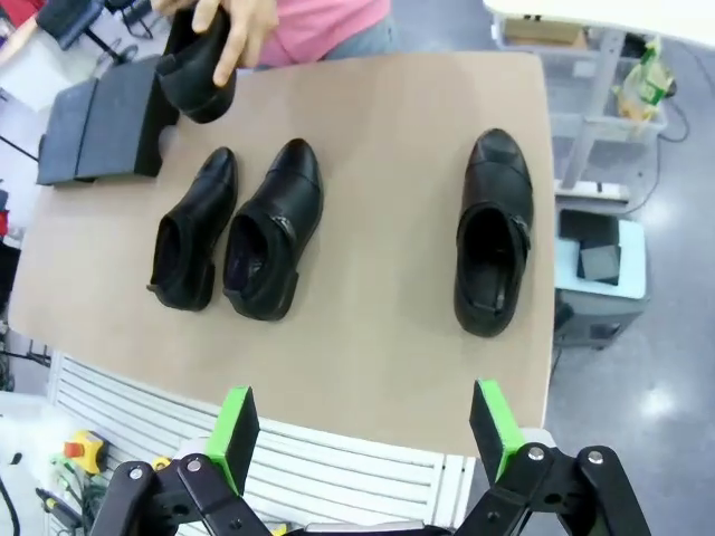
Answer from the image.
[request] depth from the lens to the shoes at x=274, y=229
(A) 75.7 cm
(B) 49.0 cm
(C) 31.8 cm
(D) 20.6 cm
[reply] B
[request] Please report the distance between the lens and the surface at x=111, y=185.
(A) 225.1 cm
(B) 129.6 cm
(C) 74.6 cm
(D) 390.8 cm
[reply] C
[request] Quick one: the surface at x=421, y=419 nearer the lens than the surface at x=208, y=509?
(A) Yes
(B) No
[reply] B
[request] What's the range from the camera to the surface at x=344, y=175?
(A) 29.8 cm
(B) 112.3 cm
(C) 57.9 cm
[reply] C
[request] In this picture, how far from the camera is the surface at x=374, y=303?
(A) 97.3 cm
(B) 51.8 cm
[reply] B
